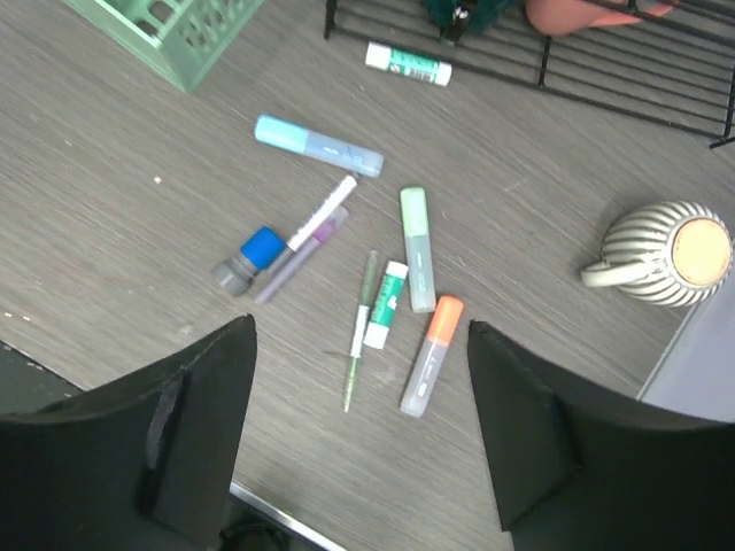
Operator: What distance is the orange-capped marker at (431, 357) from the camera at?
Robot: Depth: 42.0 cm.
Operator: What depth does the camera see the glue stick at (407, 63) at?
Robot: Around 41.5 cm.
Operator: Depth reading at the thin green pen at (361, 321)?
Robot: 42.0 cm.
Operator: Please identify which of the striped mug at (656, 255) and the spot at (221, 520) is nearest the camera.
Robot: It looks like the spot at (221, 520) is nearer.
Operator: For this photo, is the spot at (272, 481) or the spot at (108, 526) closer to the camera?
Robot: The spot at (108, 526) is closer.
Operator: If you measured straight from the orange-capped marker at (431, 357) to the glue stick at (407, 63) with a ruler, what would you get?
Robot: About 27.4 cm, straight-line.
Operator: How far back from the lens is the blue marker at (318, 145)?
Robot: Maybe 40.5 cm.
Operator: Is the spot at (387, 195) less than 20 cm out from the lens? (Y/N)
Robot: N.
